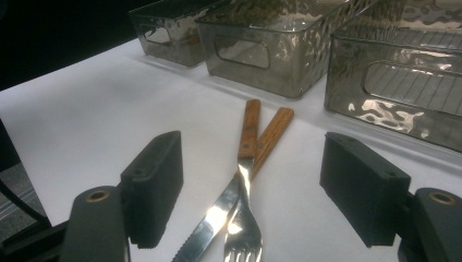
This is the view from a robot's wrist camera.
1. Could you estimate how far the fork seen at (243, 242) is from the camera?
~15.3cm
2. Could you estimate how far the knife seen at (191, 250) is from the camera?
~15.0cm
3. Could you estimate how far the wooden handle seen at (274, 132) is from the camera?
~21.9cm
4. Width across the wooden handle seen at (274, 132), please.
~1.6cm
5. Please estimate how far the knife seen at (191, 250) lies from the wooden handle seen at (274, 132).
~12.0cm
